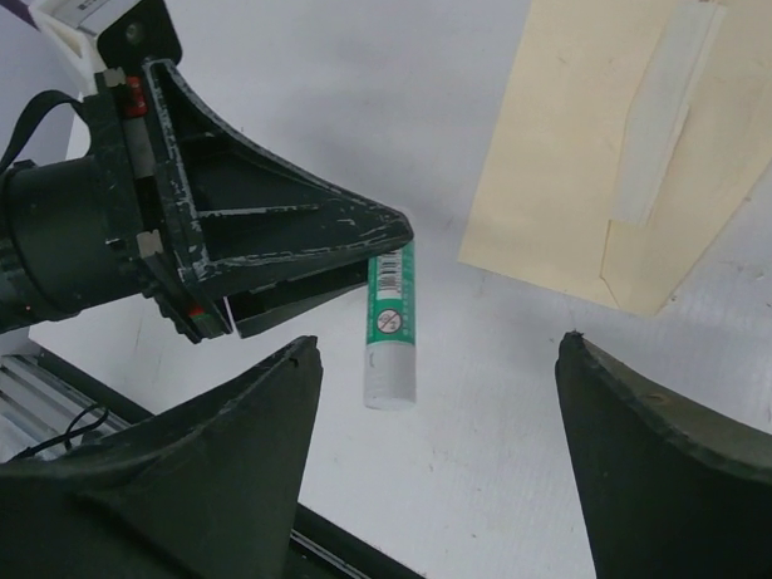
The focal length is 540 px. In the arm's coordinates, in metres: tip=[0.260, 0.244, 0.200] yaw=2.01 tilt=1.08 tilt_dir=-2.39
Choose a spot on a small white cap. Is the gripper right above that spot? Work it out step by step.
Small white cap: at (388, 356)
Going straight down, the gripper lands at: (599, 346)
Offset right in the image ~ -0.042 m
Offset up in the image ~ -0.003 m
Image right, in the arm's axes = (cos(yaw), sin(yaw)) = (cos(2.01), sin(2.01)) = (-0.425, 0.905)
Image up, in the arm's axes = (-sin(yaw), cos(yaw)) = (-0.905, -0.425)
Move = offset right * image right + offset up * image up = -0.042 * (-0.425, 0.905) + (-0.003) * (-0.905, -0.425) = (0.021, -0.037) m
Target = tip + move = (0.260, 0.244) + (0.021, -0.037) = (0.281, 0.207) m
Length of the move = sqrt(0.021**2 + (-0.037)**2) = 0.043 m
Lined up (within 0.02 m)? 0.043 >= 0.02, so no
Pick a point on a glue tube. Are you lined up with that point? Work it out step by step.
Glue tube: at (392, 268)
Going straight down, the gripper lands at: (599, 346)
Offset right in the image ~ -0.047 m
Offset up in the image ~ 0.031 m
Image right, in the arm's axes = (cos(yaw), sin(yaw)) = (cos(2.01), sin(2.01)) = (-0.425, 0.905)
Image up, in the arm's axes = (-sin(yaw), cos(yaw)) = (-0.905, -0.425)
Move = offset right * image right + offset up * image up = -0.047 * (-0.425, 0.905) + 0.031 * (-0.905, -0.425) = (-0.008, -0.056) m
Target = tip + move = (0.260, 0.244) + (-0.008, -0.056) = (0.252, 0.188) m
Length of the move = sqrt((-0.008)**2 + (-0.056)**2) = 0.057 m
Lined up (within 0.02 m)? 0.057 >= 0.02, so no
